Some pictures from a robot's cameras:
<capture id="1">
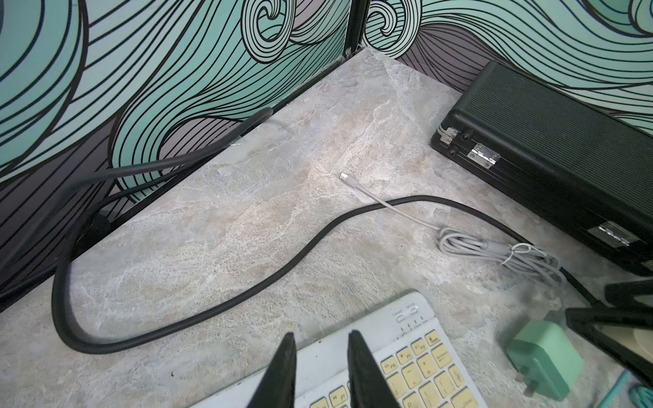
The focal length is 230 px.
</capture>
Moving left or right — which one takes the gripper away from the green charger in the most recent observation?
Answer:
left
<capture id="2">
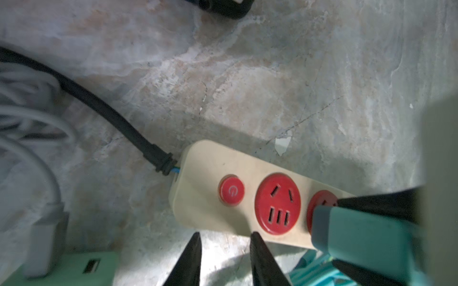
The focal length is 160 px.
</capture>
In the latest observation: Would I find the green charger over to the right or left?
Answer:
left
